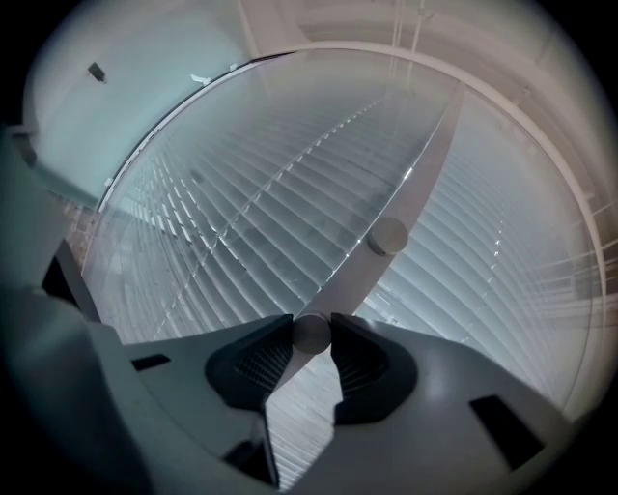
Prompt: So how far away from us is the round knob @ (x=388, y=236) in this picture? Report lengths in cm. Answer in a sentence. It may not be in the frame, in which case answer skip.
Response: Its depth is about 10.8 centimeters.

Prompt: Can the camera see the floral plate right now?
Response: No

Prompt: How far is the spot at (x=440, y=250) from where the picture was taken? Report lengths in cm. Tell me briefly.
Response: Looks like 14.3 centimeters.

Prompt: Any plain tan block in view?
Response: No

